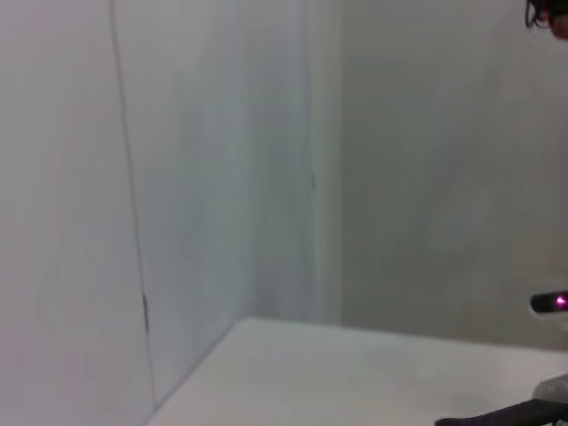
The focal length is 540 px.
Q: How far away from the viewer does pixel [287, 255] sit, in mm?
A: roughly 1098 mm
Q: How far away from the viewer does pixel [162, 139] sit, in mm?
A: roughly 612 mm
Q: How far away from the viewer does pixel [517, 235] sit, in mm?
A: roughly 1482 mm
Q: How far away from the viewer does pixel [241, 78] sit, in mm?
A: roughly 816 mm
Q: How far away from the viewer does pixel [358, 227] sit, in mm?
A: roughly 1582 mm
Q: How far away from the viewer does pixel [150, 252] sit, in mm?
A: roughly 602 mm
